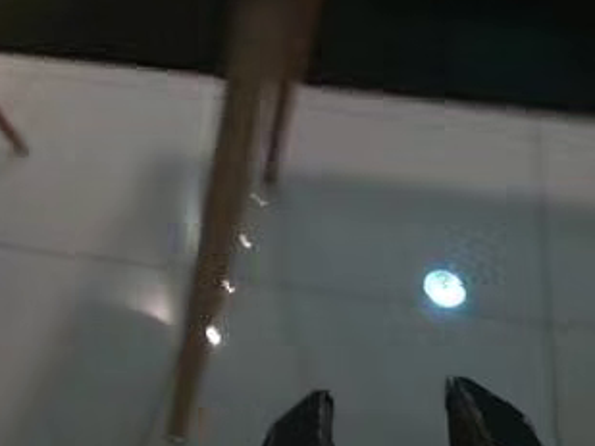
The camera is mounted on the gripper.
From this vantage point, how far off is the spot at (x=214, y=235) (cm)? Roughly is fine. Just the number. 84
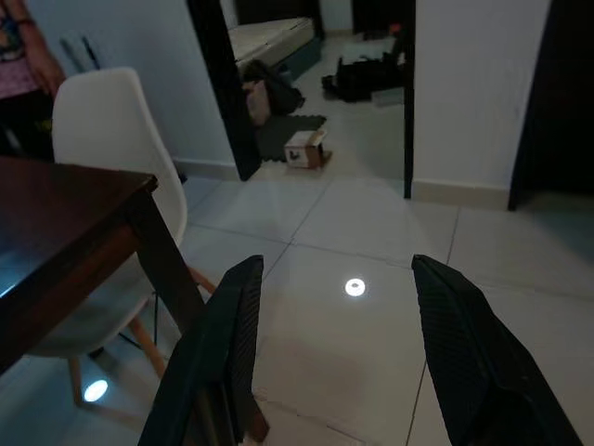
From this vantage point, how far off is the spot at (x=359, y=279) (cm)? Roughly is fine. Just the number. 115
